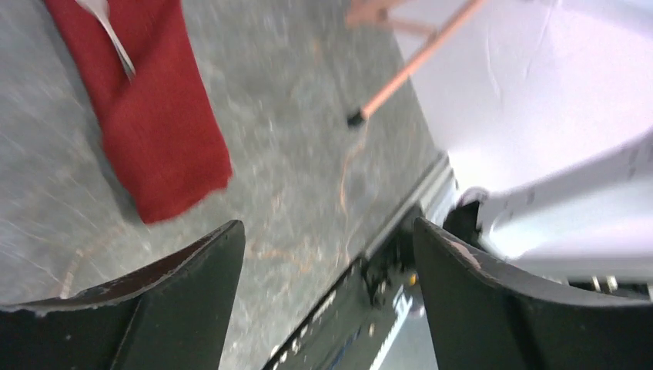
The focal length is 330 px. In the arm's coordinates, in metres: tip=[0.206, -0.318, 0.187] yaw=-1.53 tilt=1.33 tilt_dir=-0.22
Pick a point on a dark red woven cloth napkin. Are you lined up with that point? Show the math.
Dark red woven cloth napkin: pixel (164, 146)
Going straight down, the gripper lands at: (172, 259)
Gap right in the picture: about -0.030 m
Gap up in the picture: about 0.076 m
Picture right, in the arm's axes = (cos(yaw), sin(yaw)) = (cos(-1.53), sin(-1.53)) = (0.041, -0.999)
Picture up, in the arm's axes = (-sin(yaw), cos(yaw)) = (0.999, 0.041)
Move = gap right * picture right + gap up * picture up = -0.030 * (0.041, -0.999) + 0.076 * (0.999, 0.041) = (0.075, 0.033) m
Goal = tip + move = (0.206, -0.318) + (0.075, 0.033) = (0.281, -0.285) m
Distance to move = sqrt(0.075^2 + 0.033^2) = 0.082 m
Lined up (within 0.02 m)? 0.082 >= 0.02, so no
